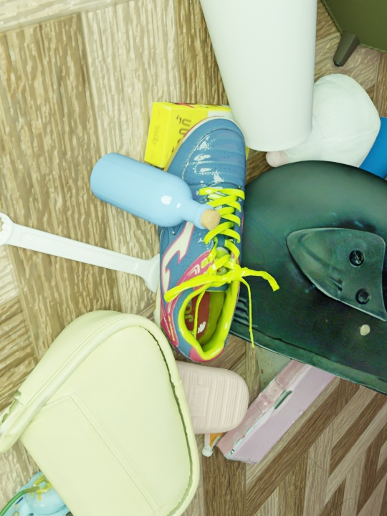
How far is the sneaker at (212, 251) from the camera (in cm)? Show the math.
Edge pixels: (217, 116), (215, 358)
Actual size across the line of sight ≈ 23.8 cm
Size in pixels = √((217 − 215)² + (358 − 116)²) = 242 px
Focal length ≈ 660 px
Distance from the camera = focal length × actual size / size in pixels = 660 × 23.8 / 242 = 64.9 cm
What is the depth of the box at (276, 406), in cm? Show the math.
Edge pixels: (313, 366), (230, 459)
Actual size across the line of sight ≈ 18.7 cm
Size in pixels = √((313 − 230)² + (459 − 366)²) = 125 px
Distance from the camera = focal length × actual size / size in pixels = 660 × 18.7 / 125 = 98.7 cm
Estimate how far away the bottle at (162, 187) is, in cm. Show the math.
Edge pixels: (92, 168), (219, 223)
Actual size across the line of sight ≈ 12.4 cm
Size in pixels = √((219 − 92)² + (223 − 168)²) = 138 px
Distance from the camera = focal length × actual size / size in pixels = 660 × 12.4 / 138 = 59.3 cm
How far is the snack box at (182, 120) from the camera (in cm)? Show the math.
Edge pixels: (149, 120), (232, 120)
Actual size across the line of sight ≈ 8.9 cm
Size in pixels = 232 − 149 = 83 px
Distance from the camera = focal length × actual size / size in pixels = 660 × 8.9 / 83 = 70.8 cm
